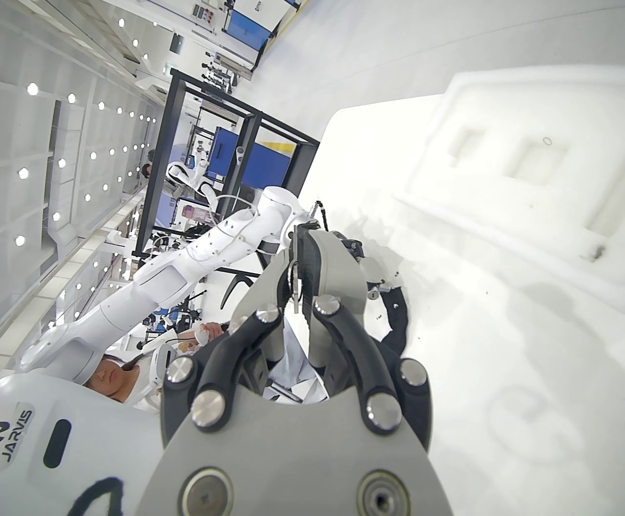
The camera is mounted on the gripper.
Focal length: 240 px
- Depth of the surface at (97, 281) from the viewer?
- 204.5 inches.
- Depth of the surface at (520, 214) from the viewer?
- 9.2 inches.
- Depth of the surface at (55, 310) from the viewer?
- 153.6 inches.
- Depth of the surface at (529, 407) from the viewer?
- 8.5 inches.
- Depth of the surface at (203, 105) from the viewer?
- 190.4 inches.
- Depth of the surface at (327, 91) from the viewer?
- 88.4 inches.
